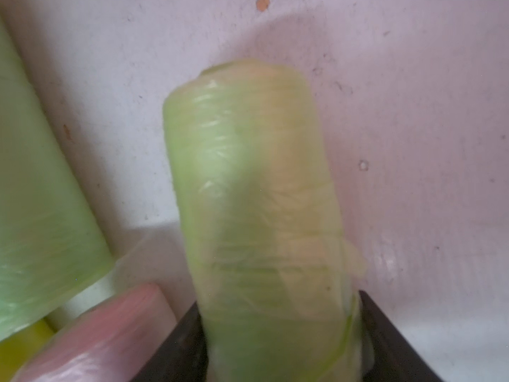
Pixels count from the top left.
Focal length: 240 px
How far are you from the pink roll at (101, 350)? Measure from the fingertips.
A. 66mm
B. 34mm
Answer: A
what depth is the pale green roll at (30, 246) at
A. 205mm
B. 134mm
C. 314mm
D. 88mm
Answer: D
teleop check: sideways distance from claw to the pale green roll at (30, 246)?
A. left by 93mm
B. right by 93mm
Answer: A
Which one, up or down in the camera frame, makes the tool point straight at the pale green roll at (30, 246)?
A. up
B. down
Answer: A
